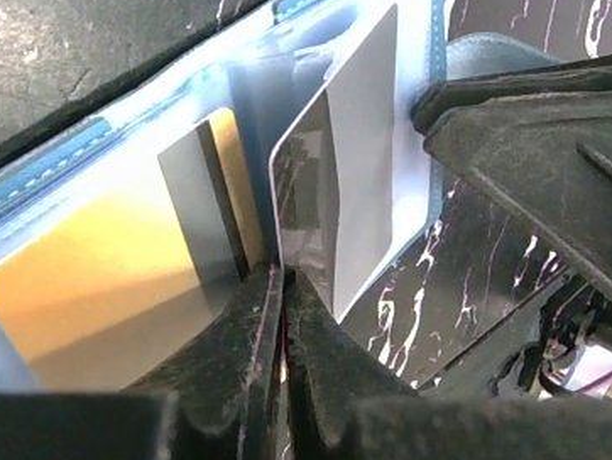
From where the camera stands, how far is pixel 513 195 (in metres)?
0.16

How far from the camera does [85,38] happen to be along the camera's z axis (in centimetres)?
10.5

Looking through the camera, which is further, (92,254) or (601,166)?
(601,166)

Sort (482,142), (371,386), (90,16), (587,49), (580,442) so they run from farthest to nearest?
(587,49) > (482,142) > (90,16) > (371,386) > (580,442)

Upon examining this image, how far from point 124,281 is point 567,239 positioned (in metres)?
0.11

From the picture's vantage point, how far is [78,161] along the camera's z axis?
0.11m

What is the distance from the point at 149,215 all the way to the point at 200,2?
0.132 ft

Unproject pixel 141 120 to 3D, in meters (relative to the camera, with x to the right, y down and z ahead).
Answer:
(-0.028, -0.019, 0.113)

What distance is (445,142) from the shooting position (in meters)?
0.16

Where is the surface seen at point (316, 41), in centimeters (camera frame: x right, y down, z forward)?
(0.2, -4.0, 13.8)

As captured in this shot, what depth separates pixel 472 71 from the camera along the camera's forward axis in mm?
202

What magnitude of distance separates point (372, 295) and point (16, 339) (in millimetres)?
134

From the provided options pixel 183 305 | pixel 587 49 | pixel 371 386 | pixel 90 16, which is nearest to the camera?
pixel 371 386

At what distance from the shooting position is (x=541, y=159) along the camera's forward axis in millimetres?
158

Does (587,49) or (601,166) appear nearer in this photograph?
(601,166)

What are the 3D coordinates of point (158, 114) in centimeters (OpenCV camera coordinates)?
(-2.6, -2.0, 11.5)

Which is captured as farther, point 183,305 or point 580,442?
point 183,305

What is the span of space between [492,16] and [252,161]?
11.4 centimetres

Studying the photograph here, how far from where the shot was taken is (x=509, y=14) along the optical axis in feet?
0.70

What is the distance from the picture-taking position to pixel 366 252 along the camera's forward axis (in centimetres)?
18.5

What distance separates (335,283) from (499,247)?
0.483 ft

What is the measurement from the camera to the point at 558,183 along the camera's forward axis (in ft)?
0.53
